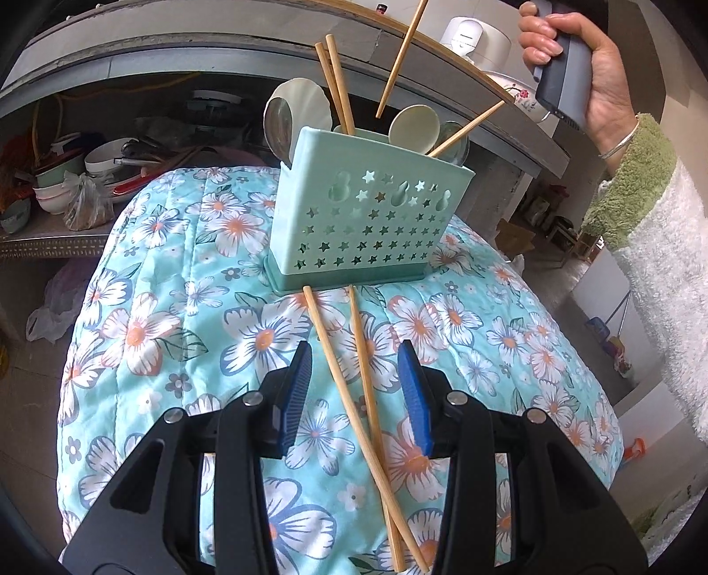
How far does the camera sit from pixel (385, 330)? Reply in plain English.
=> Estimated at 23.1cm.
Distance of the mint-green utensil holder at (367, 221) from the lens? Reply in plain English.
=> It's about 22.8cm away.
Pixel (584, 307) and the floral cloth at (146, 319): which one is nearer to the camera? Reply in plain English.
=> The floral cloth at (146, 319), by the look of it.
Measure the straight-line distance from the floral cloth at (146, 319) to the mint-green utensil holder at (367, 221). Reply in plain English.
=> Close to 19.5cm.
